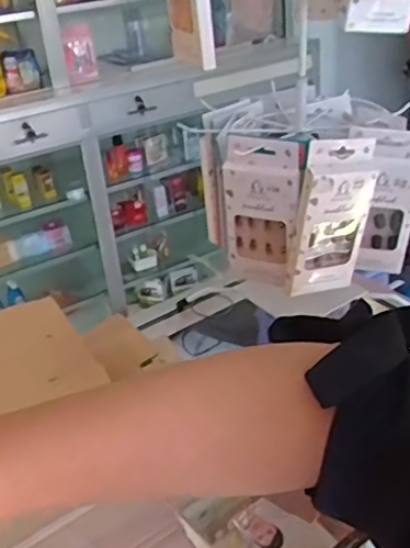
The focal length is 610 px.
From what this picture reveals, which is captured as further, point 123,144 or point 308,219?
point 123,144

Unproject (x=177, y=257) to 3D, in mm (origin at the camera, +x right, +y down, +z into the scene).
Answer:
(-101, -60, 2211)

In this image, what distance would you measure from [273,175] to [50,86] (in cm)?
163.3

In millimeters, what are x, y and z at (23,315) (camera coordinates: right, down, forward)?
(-163, 37, 553)

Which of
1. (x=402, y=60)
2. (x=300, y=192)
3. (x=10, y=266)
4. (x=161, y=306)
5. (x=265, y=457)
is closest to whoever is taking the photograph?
(x=265, y=457)

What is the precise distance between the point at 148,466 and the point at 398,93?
8.969ft

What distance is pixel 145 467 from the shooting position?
29.4cm

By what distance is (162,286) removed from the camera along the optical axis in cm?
227.4

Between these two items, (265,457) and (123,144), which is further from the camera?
(123,144)

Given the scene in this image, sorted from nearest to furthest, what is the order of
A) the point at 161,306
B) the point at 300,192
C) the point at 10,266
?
1. the point at 300,192
2. the point at 161,306
3. the point at 10,266

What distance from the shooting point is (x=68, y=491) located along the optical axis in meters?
0.282

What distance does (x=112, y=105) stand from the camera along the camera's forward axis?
1.921 metres

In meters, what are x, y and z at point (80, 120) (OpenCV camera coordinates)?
(-0.386, -0.476, 1.887)

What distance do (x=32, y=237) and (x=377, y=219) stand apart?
1595 mm

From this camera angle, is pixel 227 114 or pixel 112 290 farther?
pixel 112 290

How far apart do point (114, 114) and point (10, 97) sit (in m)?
0.330

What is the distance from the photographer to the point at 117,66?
6.822 ft

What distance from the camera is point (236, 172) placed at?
0.546 meters

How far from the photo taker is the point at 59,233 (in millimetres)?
2027

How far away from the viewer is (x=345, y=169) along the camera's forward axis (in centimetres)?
51.6

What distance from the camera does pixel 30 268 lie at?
2059 millimetres

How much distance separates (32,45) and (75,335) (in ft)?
5.589
